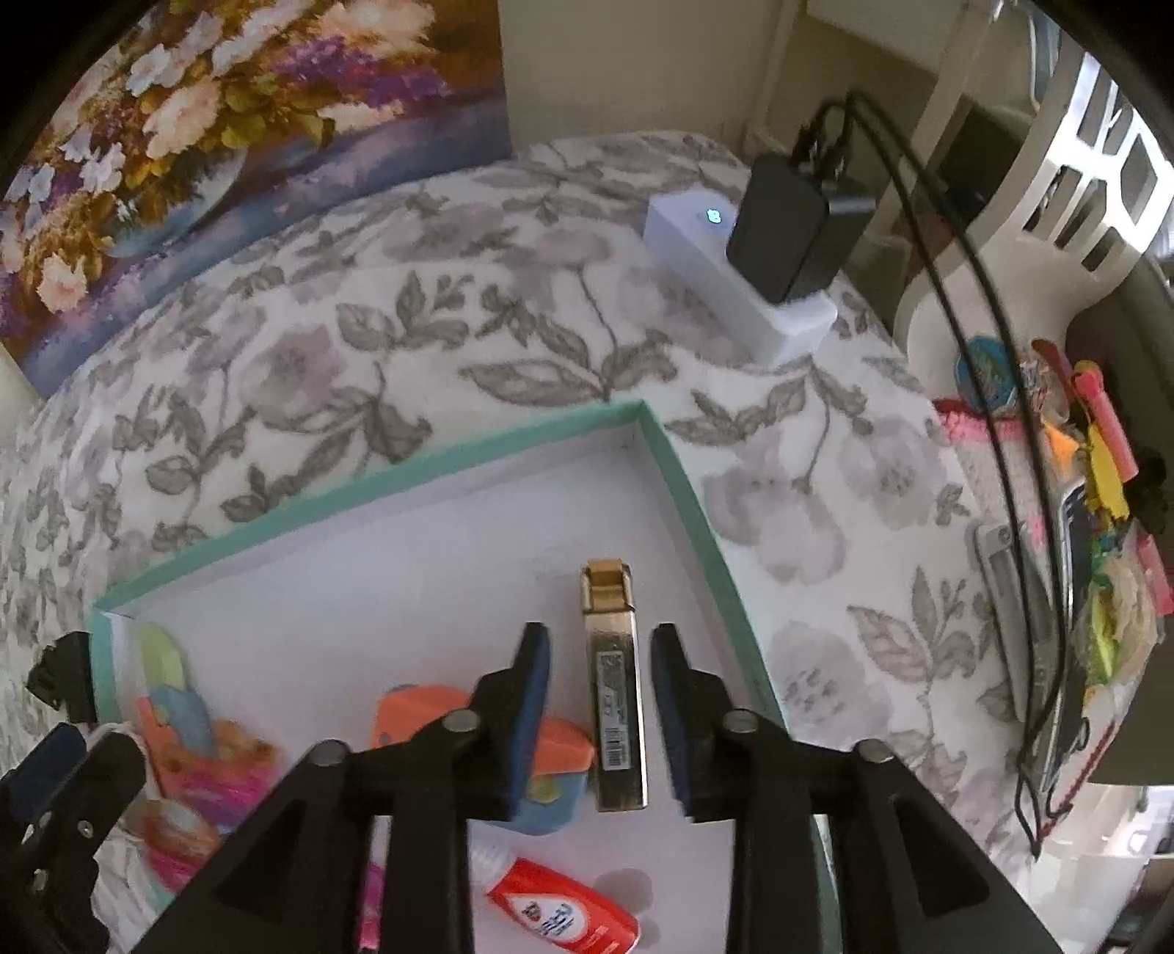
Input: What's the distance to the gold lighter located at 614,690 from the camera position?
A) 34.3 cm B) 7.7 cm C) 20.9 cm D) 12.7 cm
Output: D)
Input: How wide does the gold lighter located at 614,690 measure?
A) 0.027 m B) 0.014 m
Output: B)
